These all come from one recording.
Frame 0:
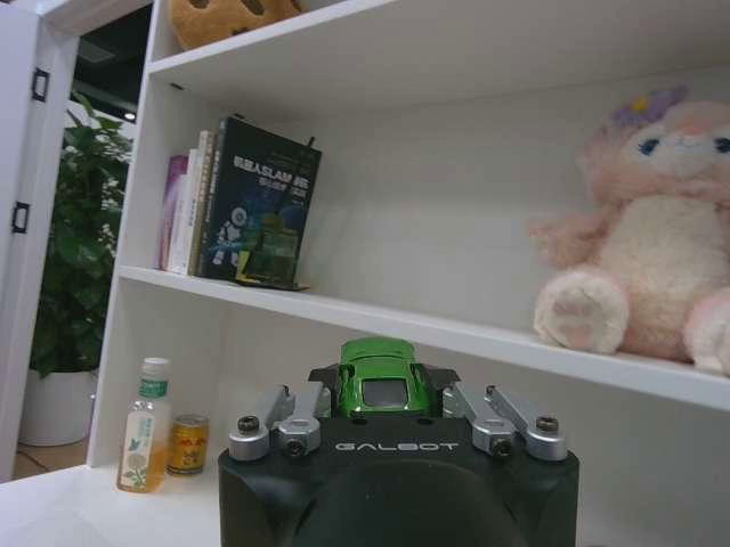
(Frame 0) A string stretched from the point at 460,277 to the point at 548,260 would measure 192 mm.
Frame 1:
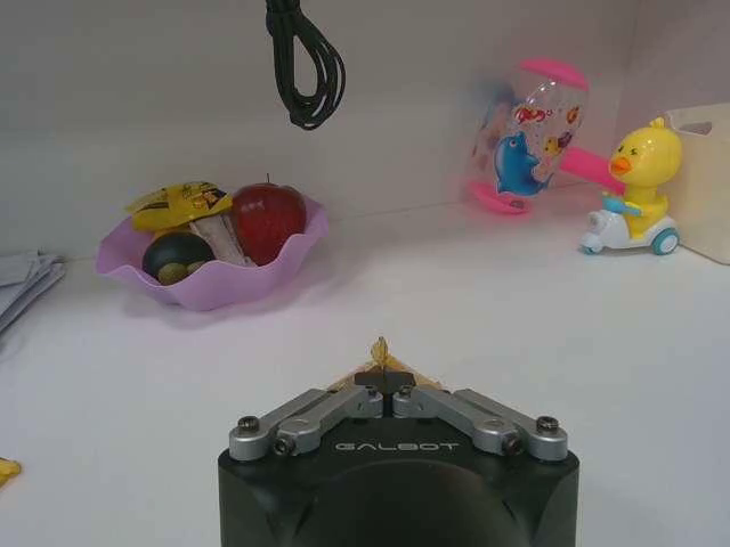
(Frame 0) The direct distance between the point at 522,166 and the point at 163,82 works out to 617 mm.
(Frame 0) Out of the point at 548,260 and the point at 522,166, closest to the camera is the point at 548,260.
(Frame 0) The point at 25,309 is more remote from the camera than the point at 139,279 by 1126 mm.
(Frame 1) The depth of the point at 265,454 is 124 mm.
